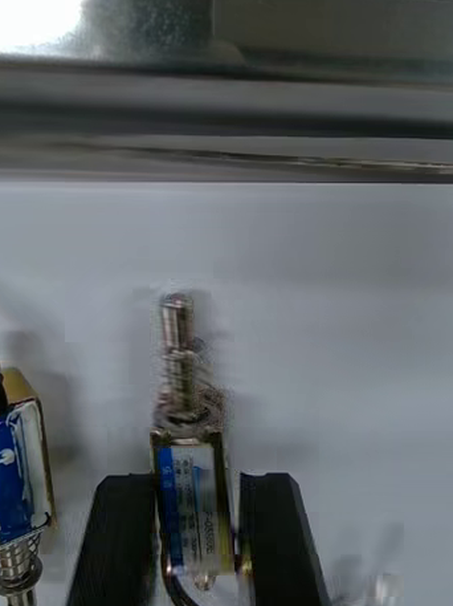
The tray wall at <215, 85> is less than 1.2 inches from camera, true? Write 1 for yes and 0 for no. 0
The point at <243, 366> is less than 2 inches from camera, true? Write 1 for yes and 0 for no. 0
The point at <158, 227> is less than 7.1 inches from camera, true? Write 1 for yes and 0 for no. 1
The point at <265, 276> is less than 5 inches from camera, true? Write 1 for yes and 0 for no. 1
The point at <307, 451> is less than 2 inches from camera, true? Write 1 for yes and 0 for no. 0
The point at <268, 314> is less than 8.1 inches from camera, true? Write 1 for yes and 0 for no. 1
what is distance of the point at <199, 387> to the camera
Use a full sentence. The camera's distance to the point at <199, 387> comes out to 4.2 inches.
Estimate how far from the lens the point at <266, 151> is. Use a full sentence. The range from the camera to the point at <266, 151> is 3.7 inches.
